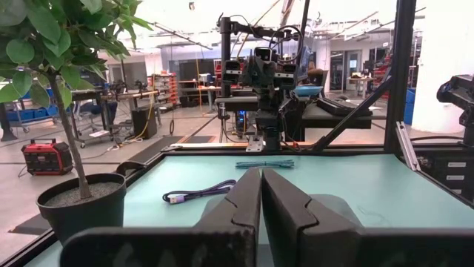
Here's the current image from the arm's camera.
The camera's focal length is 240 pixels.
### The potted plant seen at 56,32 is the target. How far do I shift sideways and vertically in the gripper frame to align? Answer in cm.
Left: 21.0cm; up: 7.3cm.

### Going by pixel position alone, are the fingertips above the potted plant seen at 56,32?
No.

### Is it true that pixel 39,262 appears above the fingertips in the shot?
No.

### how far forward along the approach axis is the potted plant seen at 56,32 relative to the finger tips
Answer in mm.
~184mm.

